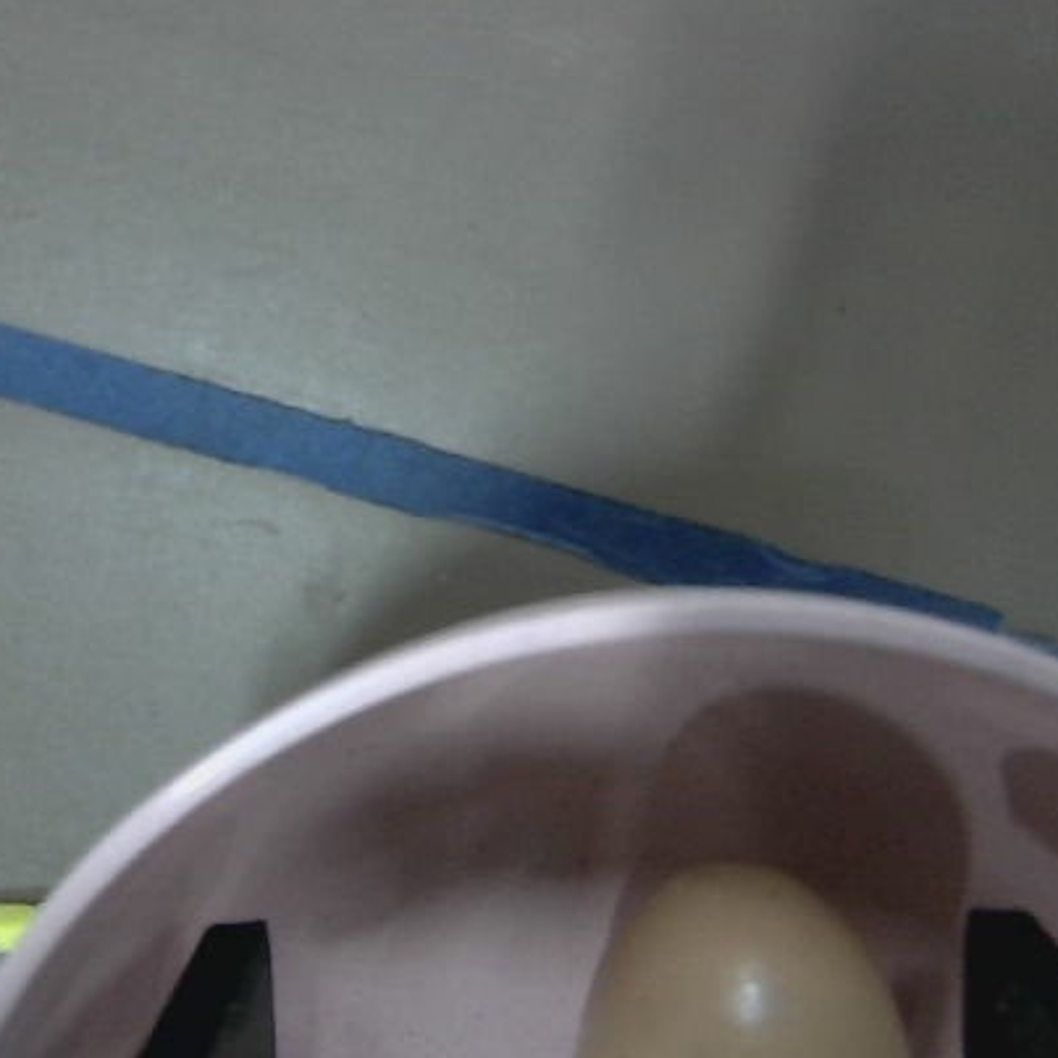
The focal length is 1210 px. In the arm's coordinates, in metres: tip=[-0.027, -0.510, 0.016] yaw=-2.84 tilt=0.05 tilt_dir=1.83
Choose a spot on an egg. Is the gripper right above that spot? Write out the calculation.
Egg: at (739, 1017)
Going straight down, the gripper lands at: (610, 957)
Offset right in the picture ≈ 0.015 m
Offset up in the picture ≈ -0.003 m
Picture right, in the arm's axes = (cos(yaw), sin(yaw)) = (cos(-2.84), sin(-2.84)) = (-0.955, -0.297)
Picture up, in the arm's axes = (-sin(yaw), cos(yaw)) = (0.297, -0.955)
Move = offset right * picture right + offset up * picture up = 0.015 * (-0.955, -0.297) + (-0.003) * (0.297, -0.955) = (-0.015, -0.002) m
New position = tip + move = (-0.027, -0.510) + (-0.015, -0.002) = (-0.042, -0.512) m
Length of the move = sqrt((-0.015)^2 + (-0.002)^2) = 0.015 m
Lined up (within 0.02 m)? 0.015 < 0.02, so yes
